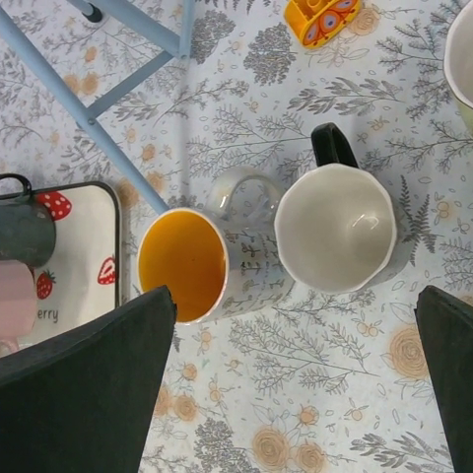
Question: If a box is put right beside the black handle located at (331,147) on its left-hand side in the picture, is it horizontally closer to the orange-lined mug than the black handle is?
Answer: Yes.

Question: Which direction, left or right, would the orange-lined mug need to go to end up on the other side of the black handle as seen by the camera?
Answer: Right.

